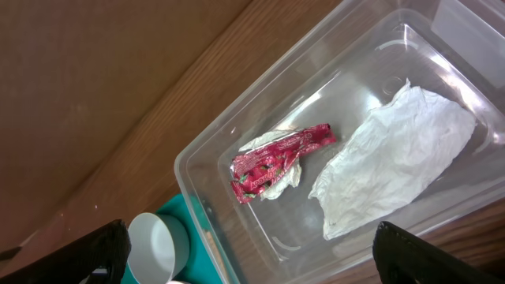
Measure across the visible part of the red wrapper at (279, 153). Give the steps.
Real size ≈ 13.1 cm
Endpoints: (232, 186), (322, 124)
Size in pixels = √((322 - 232)² + (186 - 124)²) = 109 px
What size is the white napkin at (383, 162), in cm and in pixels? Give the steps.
Real size ≈ 17.8 cm
Endpoints: (323, 223), (447, 99)
Size in pixels = √((447 - 323)² + (223 - 99)²) = 175 px
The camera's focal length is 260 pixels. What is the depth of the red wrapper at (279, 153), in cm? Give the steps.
Depth = focal length × real size / size in pixels = 260 × 13.1 / 109 = 31.2 cm
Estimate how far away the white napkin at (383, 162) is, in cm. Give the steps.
Depth = focal length × real size / size in pixels = 260 × 17.8 / 175 = 26.4 cm
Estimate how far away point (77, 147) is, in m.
0.504
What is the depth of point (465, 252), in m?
0.248
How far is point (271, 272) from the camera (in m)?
0.351
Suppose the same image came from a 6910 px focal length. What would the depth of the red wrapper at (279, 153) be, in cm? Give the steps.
Depth = focal length × real size / size in pixels = 6910 × 13.1 / 109 = 830.5 cm
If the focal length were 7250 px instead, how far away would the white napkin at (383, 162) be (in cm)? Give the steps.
Depth = focal length × real size / size in pixels = 7250 × 17.8 / 175 = 737.4 cm
